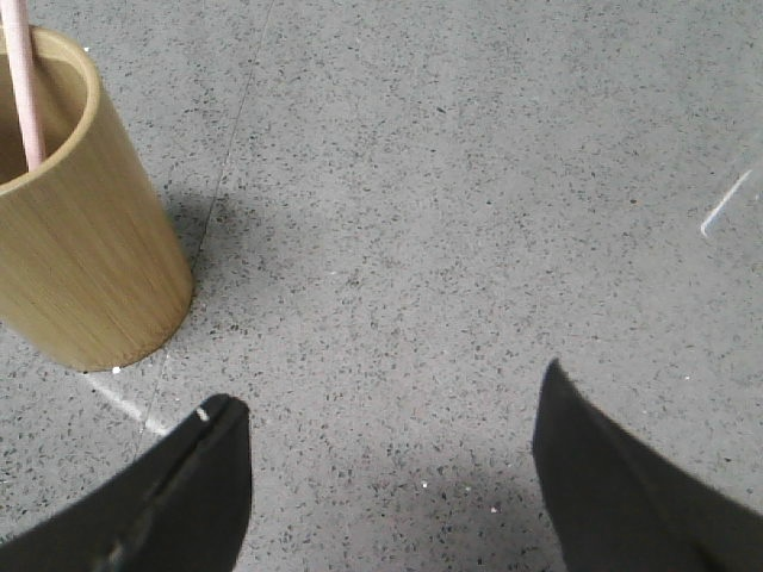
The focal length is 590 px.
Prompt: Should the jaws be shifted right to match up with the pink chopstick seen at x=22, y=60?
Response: no

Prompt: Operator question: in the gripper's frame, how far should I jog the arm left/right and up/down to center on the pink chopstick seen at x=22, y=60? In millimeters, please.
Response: left: 126mm, up: 68mm

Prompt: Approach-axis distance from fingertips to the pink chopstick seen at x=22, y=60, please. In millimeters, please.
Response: approx. 117mm

